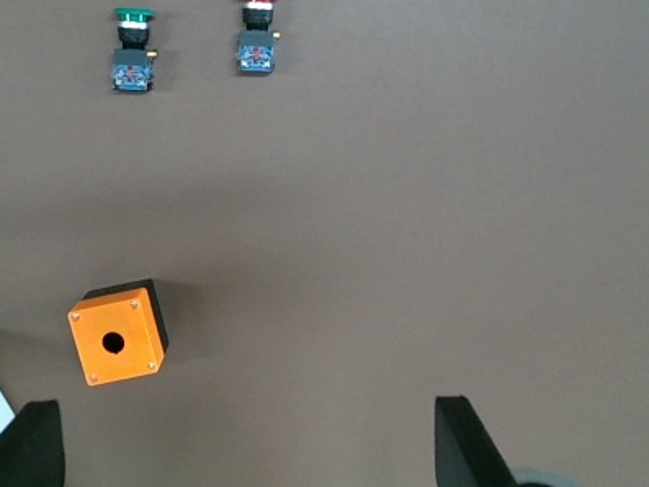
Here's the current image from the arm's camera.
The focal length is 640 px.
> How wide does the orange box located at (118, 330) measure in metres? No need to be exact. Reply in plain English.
Something like 0.08m.
